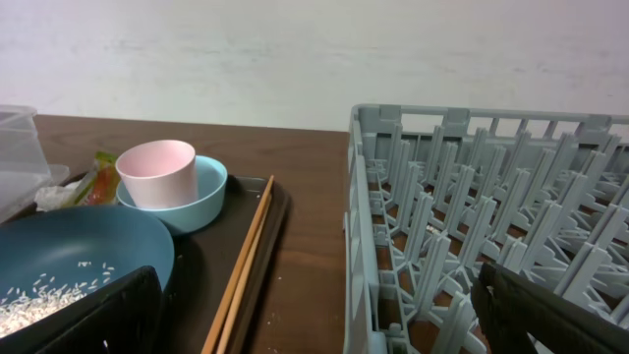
How far would my fingertips travel in a straight line to get to the grey lattice dishwasher rack at pixel (546,171)?
Around 43.2 centimeters to the grey lattice dishwasher rack at pixel (546,171).

Is the pale pink cup at pixel (155,163) located on the left relative to the gripper in this image?
yep

If the hand keeps moving straight where it points, how far until the fingertips are level with the pale pink cup at pixel (155,163)?
Approximately 24.8 centimeters.

